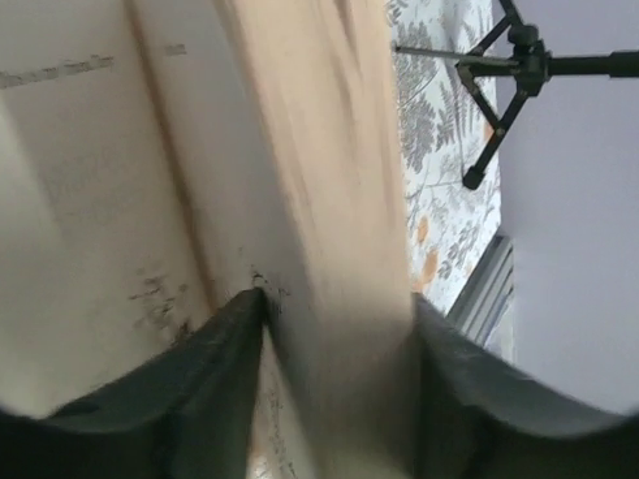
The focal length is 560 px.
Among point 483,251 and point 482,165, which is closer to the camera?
point 482,165

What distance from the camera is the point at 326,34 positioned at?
0.10 m

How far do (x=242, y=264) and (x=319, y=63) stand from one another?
63 mm

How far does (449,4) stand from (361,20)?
36.2cm

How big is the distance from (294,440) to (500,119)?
0.38m

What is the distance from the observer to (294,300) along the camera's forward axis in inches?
4.51

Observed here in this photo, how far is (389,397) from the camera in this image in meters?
0.11

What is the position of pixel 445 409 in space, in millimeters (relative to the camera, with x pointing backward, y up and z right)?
(-82, -25, 19)

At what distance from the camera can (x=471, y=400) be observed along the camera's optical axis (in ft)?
0.24

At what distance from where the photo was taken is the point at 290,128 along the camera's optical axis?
0.10 meters

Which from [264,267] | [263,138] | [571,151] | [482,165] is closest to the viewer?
[263,138]

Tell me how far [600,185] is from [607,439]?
61.1cm

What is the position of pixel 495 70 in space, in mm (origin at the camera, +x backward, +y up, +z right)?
(-415, 127, 133)

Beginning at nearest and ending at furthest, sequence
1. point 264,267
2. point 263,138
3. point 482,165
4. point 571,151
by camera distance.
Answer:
1. point 263,138
2. point 264,267
3. point 482,165
4. point 571,151

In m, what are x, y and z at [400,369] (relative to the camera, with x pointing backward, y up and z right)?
(-0.114, -0.026, 0.016)

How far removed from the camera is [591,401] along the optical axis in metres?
0.74

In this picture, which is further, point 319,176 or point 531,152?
point 531,152

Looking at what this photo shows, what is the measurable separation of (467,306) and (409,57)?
11.64 inches

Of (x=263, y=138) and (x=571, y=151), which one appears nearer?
(x=263, y=138)

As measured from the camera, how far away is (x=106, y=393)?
81 millimetres

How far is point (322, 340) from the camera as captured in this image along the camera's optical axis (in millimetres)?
108

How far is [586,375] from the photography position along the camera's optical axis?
2.378 feet

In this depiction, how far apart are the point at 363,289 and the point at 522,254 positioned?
613mm
